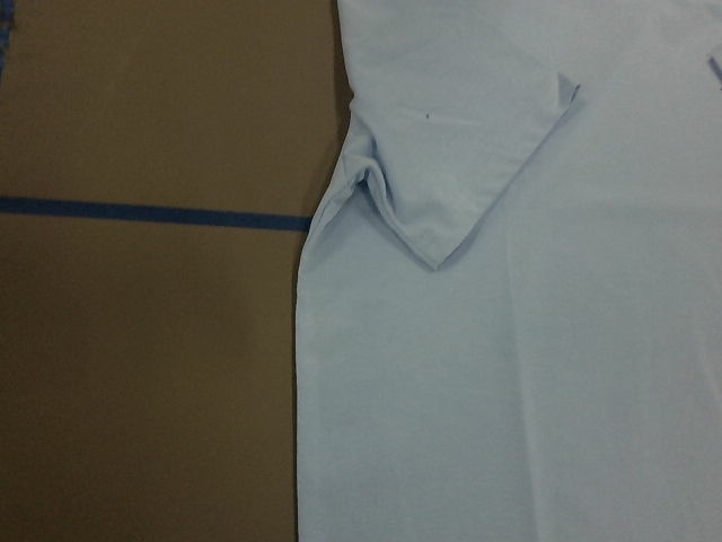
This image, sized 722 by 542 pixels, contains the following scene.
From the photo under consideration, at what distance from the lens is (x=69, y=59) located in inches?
12.48

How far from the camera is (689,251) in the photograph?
370 mm

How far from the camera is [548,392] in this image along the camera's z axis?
12.83 inches

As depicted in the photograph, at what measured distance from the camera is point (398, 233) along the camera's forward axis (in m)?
0.329

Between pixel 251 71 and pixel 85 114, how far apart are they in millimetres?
103

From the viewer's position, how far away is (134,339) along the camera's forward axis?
0.948ft

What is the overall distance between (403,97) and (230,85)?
0.372 ft

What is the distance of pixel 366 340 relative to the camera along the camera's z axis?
31.3cm

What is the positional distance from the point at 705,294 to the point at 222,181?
33.5 centimetres

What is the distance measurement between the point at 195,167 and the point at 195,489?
0.183 metres

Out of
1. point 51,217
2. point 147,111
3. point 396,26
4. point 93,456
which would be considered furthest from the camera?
point 396,26

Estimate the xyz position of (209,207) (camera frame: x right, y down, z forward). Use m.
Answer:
(-0.091, -0.040, 0.313)

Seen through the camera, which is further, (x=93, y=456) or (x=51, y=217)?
(x=51, y=217)

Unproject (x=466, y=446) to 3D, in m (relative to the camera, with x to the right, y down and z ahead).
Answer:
(0.062, 0.102, 0.311)

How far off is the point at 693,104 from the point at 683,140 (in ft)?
0.117

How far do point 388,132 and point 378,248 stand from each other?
8.0cm

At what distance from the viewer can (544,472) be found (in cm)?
31.5

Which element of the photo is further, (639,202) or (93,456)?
(639,202)

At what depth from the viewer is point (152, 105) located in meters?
0.320

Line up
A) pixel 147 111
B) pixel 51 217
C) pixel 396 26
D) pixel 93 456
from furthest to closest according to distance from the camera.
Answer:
pixel 396 26, pixel 147 111, pixel 51 217, pixel 93 456

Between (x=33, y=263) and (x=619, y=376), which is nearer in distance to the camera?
(x=33, y=263)

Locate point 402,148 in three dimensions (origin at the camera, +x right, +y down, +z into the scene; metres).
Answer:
(0.027, -0.083, 0.345)

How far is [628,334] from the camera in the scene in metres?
0.345
